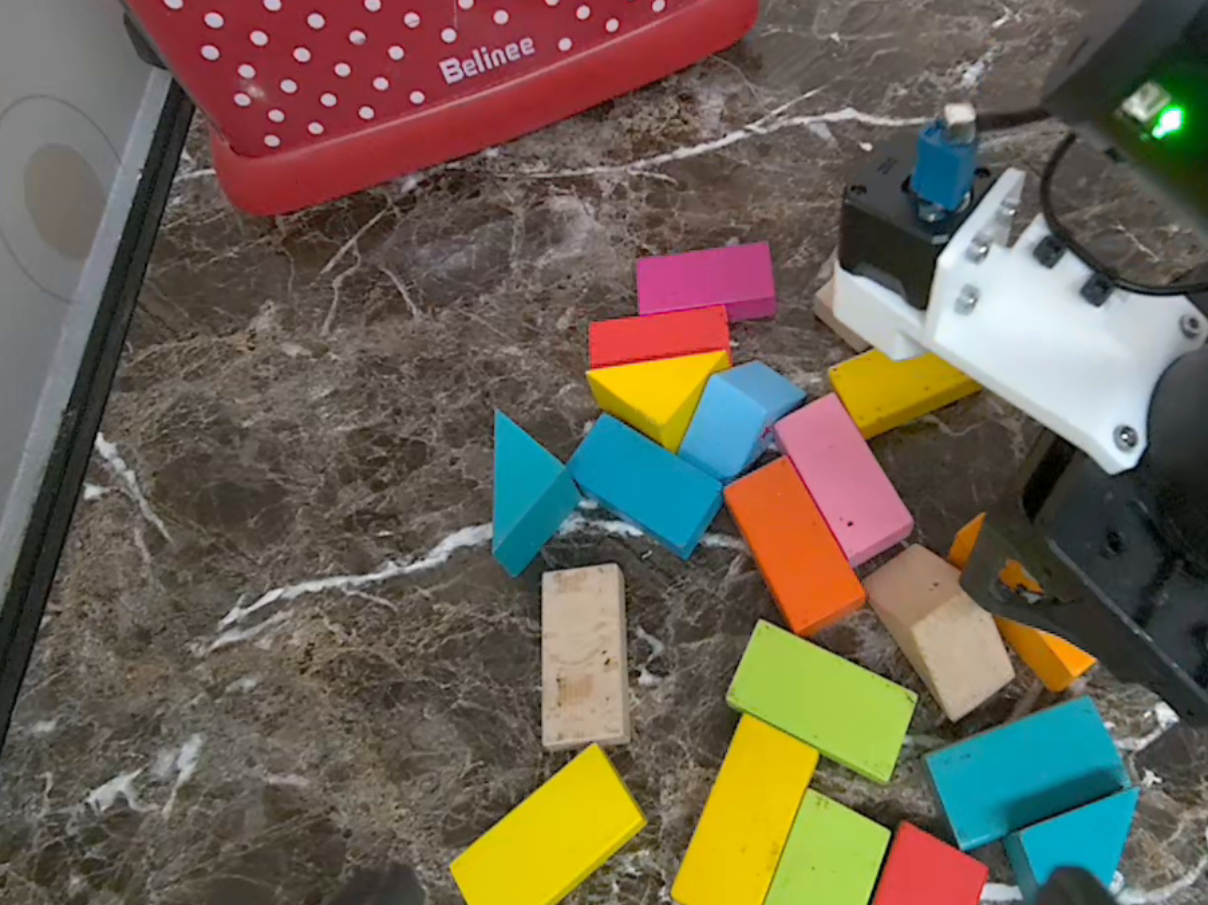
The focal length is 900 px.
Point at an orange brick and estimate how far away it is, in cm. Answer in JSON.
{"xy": [794, 544], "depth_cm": 33.7}
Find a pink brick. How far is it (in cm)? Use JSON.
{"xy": [844, 477], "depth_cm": 34.6}
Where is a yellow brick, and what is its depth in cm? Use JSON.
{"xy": [741, 821], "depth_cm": 29.7}
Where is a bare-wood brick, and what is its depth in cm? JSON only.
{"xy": [583, 653], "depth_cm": 32.6}
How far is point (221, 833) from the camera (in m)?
0.33
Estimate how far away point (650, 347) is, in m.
0.38
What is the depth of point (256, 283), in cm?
43.6
